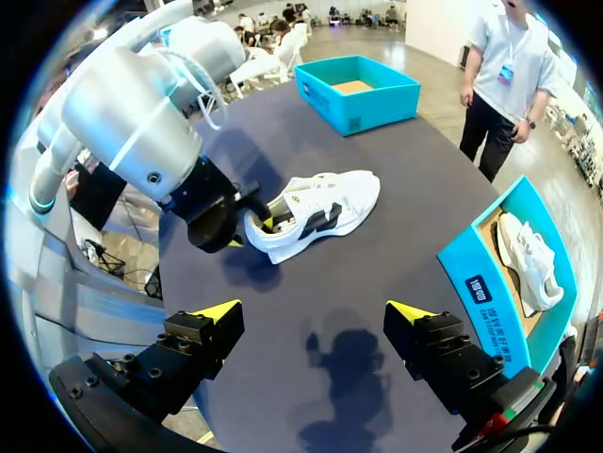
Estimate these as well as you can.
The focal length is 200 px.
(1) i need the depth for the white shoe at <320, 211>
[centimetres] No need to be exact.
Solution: about 35 cm
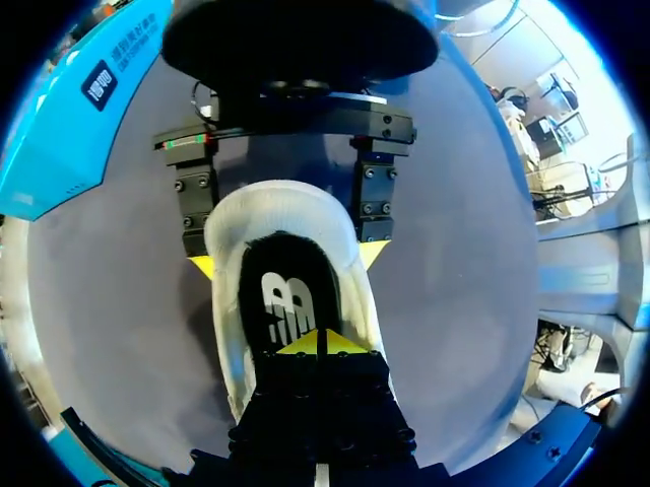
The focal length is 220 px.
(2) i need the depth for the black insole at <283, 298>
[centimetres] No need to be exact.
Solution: about 12 cm
